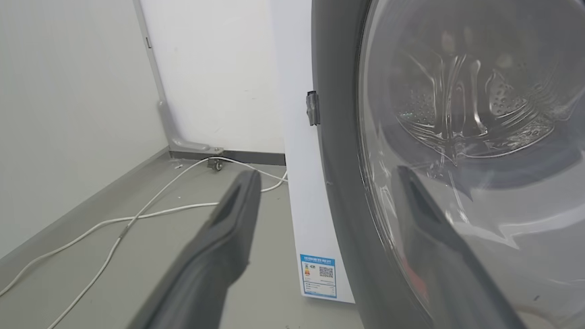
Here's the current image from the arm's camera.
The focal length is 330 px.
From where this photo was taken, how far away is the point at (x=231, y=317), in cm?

71.5

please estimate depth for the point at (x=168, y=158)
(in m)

1.380

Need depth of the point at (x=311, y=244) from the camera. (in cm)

61.9

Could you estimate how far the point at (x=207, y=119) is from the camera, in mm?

1294

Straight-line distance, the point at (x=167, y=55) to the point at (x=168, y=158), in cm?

39.9

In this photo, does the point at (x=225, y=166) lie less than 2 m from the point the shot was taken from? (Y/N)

Y

